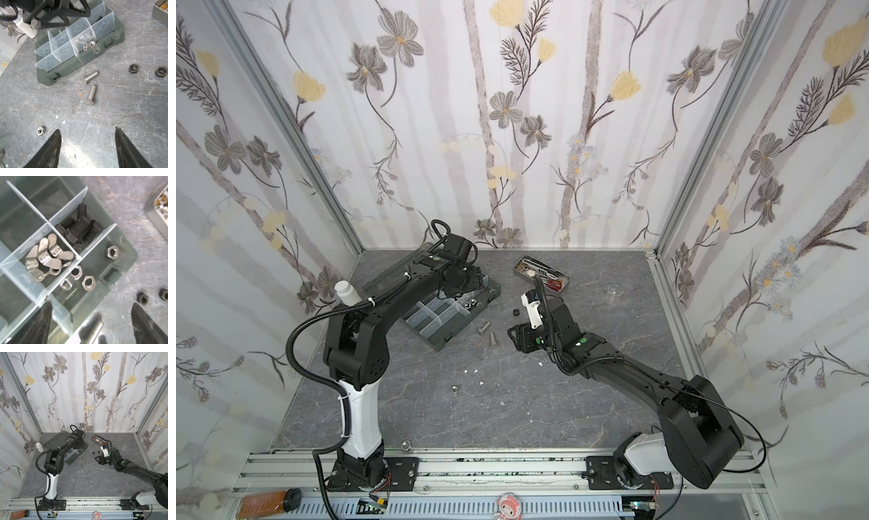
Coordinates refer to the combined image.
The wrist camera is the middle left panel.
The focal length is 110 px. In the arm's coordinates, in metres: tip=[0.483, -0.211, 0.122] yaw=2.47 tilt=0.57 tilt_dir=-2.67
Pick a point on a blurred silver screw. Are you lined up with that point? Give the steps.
Blurred silver screw: at (97, 331)
Spot straight below the gripper: (75, 279)
Gap right in the image ≈ 0.037 m
Gap up in the image ≈ -0.088 m
Image right, in the arm's axes = (cos(yaw), sin(yaw)) = (cos(2.47), sin(2.47)) = (-0.783, 0.622)
Image up, in the arm's axes = (-sin(yaw), cos(yaw)) = (-0.622, -0.783)
Move = gap right × image right + gap up × image up = 0.037 × (-0.783, 0.622) + (-0.088) × (-0.622, -0.783) = (0.026, 0.092) m
New position = tip + move = (0.483, -0.211) + (0.026, 0.092) = (0.509, -0.119) m
Distance to move = √(0.026² + 0.092²) = 0.096 m
Lined up (within 0.02 m)? 0.096 ≥ 0.02, so no
